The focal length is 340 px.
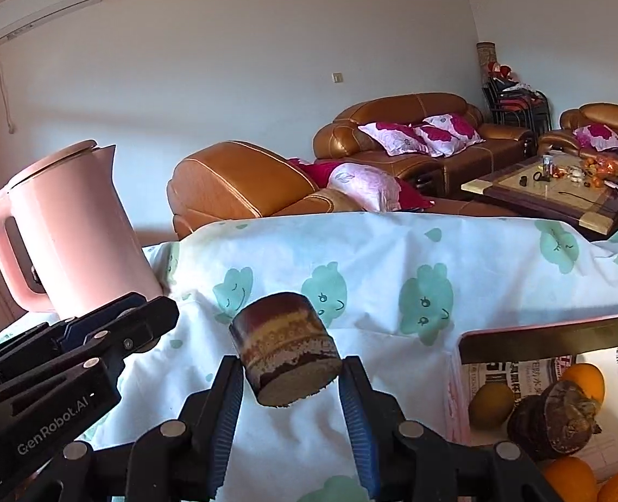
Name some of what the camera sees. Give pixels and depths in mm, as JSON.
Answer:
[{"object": "striped brown cylinder", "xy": [285, 354], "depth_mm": 99}]

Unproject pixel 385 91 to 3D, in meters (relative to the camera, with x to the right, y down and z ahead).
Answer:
(0.739, -1.521, 2.856)

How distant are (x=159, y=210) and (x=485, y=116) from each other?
12.409ft

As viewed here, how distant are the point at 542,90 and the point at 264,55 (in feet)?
10.797

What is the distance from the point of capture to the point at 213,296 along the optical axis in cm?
33.3

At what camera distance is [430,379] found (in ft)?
0.660

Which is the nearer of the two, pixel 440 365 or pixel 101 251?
pixel 440 365

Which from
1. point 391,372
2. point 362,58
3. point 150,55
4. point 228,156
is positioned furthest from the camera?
point 362,58

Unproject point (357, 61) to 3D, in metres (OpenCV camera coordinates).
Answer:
(0.455, -1.708, 2.635)

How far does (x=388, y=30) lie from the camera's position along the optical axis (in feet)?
8.862

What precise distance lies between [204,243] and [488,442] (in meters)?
0.328

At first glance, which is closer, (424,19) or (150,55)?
(150,55)

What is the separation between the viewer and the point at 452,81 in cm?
324.9

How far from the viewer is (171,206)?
1.969 m

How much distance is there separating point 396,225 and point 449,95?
3481 mm

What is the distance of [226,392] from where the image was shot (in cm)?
9.0

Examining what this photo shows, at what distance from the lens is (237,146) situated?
1333 mm

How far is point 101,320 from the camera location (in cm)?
15.5
